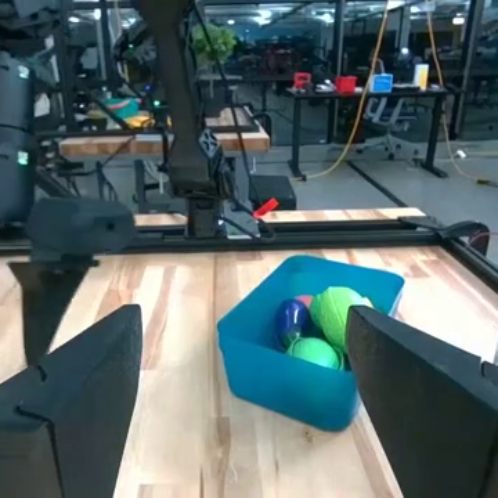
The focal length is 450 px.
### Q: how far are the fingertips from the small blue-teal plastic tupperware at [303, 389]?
Roughly 26.3 centimeters

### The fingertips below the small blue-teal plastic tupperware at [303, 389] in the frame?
No

